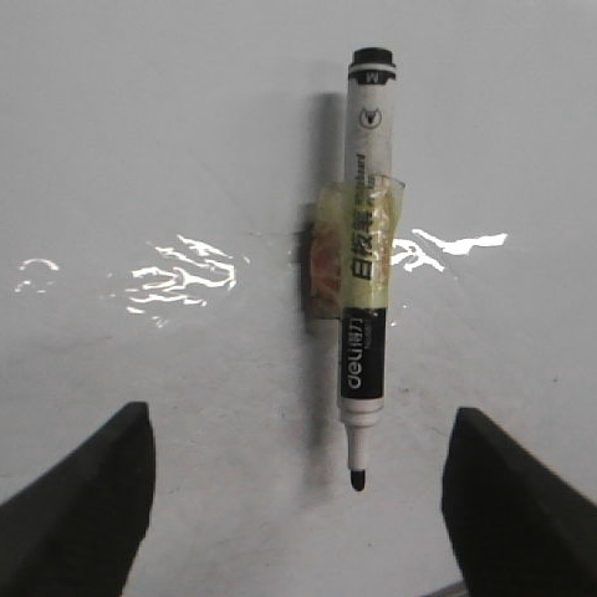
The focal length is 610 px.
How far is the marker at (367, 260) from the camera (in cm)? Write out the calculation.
Actual span: about 14.0 cm
Endpoints: (360, 490), (374, 48)
Span in the image = sqrt((374 - 360)^2 + (490 - 48)^2) = 442 px
Depth = focal length * actual span / span in the image = 610 * 14.0 / 442 = 19.3 cm
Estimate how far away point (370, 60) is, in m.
0.19
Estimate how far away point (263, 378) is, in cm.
20.4
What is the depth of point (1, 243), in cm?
16.7
